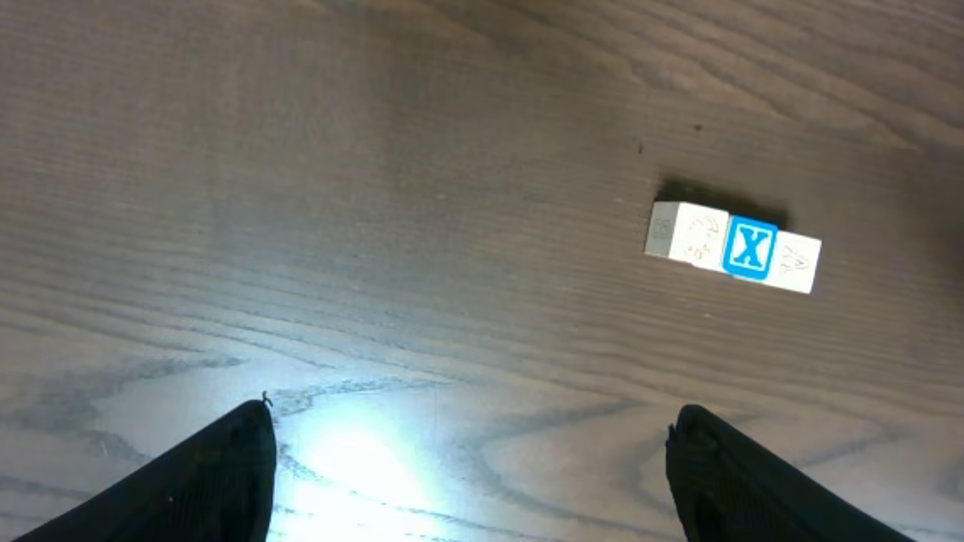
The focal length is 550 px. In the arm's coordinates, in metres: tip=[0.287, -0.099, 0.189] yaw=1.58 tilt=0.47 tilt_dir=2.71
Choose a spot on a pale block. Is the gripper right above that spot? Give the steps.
Pale block: at (795, 259)
Where the gripper would land: (390, 289)
Offset right in the picture ≈ 0.215 m
Offset up in the picture ≈ 0.017 m
Picture right, in the arm's axes = (cos(yaw), sin(yaw)) = (cos(1.58), sin(1.58)) = (-0.009, 1.000)
Picture up, in the arm's axes = (-sin(yaw), cos(yaw)) = (-1.000, -0.009)
Move = offset right × picture right + offset up × picture up = 0.215 × (-0.009, 1.000) + 0.017 × (-1.000, -0.009) = (-0.019, 0.215) m
Target = tip + move = (0.287, -0.099) + (-0.019, 0.215) = (0.268, 0.116) m
Distance to move = √((-0.019)² + 0.215²) = 0.216 m
Lined up (within 0.02 m)? 0.216 ≥ 0.02, so no
